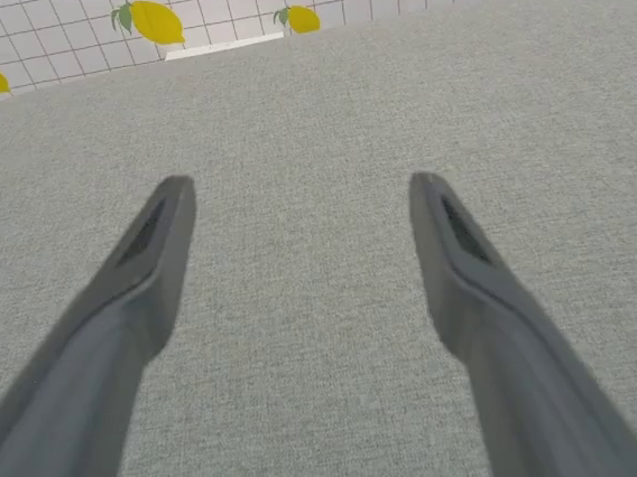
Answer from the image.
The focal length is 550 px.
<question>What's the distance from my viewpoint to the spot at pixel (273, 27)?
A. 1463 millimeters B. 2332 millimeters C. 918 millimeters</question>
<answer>C</answer>
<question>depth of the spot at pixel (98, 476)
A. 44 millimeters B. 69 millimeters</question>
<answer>B</answer>
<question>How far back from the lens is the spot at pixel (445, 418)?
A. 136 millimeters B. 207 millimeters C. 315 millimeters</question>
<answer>B</answer>
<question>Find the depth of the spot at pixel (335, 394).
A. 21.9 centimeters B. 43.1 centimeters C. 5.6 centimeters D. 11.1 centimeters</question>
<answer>A</answer>
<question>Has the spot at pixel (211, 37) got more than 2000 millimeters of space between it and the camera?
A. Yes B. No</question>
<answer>B</answer>
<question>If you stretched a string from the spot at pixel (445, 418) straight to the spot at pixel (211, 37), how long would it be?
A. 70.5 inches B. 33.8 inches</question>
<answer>B</answer>
